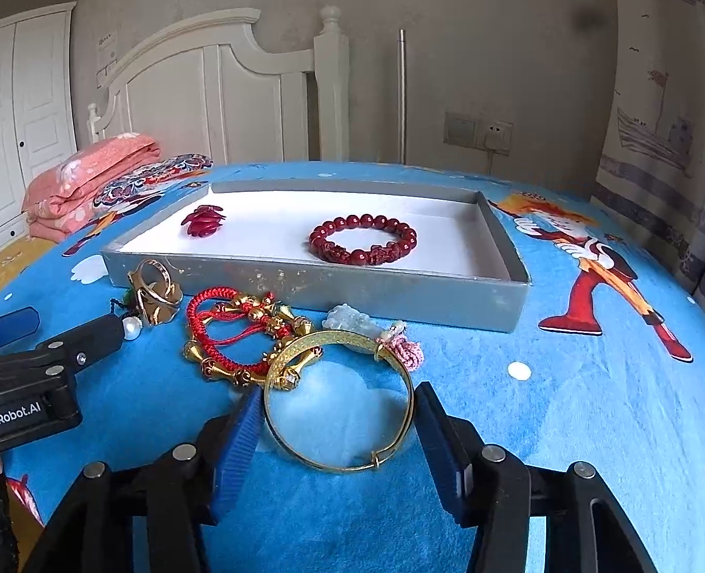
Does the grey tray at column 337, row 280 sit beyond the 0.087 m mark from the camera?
Yep
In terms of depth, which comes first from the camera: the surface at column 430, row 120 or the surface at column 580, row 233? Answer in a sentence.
The surface at column 580, row 233 is closer.
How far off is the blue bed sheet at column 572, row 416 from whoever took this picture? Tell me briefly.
Close to 0.115 m.
